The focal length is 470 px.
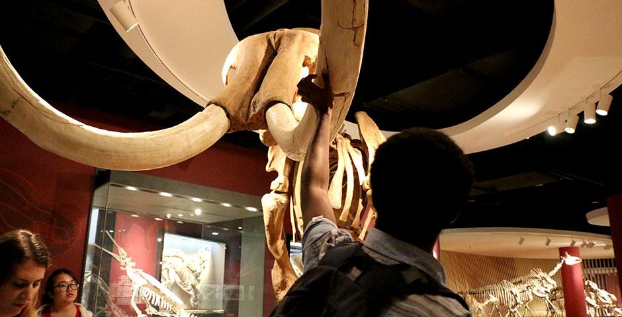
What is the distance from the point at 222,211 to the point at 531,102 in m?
3.69

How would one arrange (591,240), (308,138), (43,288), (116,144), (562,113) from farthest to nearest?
1. (591,240)
2. (562,113)
3. (43,288)
4. (308,138)
5. (116,144)

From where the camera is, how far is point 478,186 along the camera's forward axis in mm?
11477

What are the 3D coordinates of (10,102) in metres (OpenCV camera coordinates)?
(-0.75, -0.14, 1.18)

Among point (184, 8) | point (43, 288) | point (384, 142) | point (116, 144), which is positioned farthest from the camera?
point (43, 288)

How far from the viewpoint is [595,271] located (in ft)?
72.5

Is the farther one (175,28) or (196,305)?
(196,305)

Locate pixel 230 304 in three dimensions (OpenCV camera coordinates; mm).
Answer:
(-912, 1664, 5355)

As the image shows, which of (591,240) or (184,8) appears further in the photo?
(591,240)

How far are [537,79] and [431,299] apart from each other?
176 inches

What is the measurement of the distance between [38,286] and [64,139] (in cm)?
98

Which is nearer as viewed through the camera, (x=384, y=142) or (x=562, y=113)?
(x=384, y=142)

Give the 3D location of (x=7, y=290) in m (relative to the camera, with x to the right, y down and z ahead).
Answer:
(-1.16, 0.51, 1.81)

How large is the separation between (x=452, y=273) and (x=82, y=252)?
16.9 m

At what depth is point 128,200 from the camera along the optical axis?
15.8ft

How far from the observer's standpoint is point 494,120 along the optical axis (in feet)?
19.0

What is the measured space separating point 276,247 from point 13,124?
200 centimetres

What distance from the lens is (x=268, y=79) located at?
202cm

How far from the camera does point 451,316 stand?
32.1 inches

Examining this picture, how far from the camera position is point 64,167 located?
4.82 m

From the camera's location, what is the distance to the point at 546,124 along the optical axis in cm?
591

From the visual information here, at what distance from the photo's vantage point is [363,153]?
420cm

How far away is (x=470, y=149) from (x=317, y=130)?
19.7 feet
